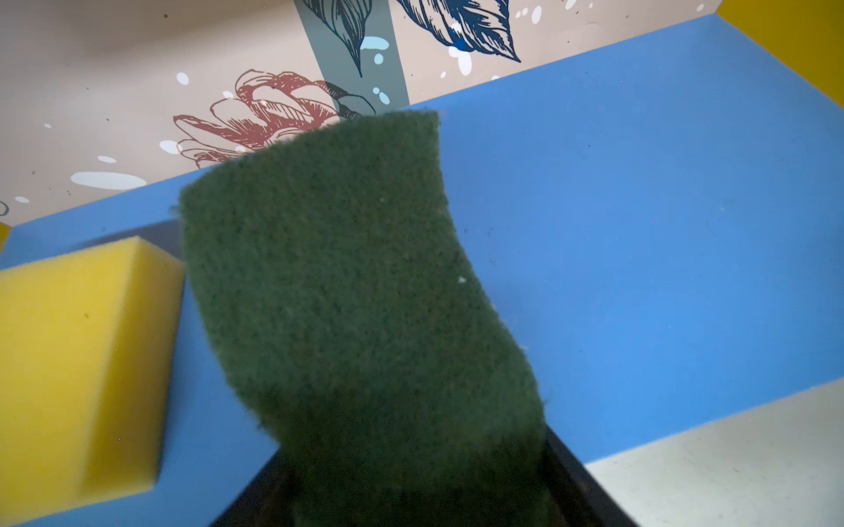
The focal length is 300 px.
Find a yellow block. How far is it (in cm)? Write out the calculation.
Pixel: (77, 365)
Edges: (92, 247), (92, 503)
Size in the image = 503 - 247 = 256 px
Physical size ≈ 9.9 cm
Depth = focal length × physical size / size in the image = 300 × 9.9 / 256 = 11.6 cm
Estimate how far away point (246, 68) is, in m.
0.296
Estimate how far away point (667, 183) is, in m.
0.152
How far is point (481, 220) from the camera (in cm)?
15.5
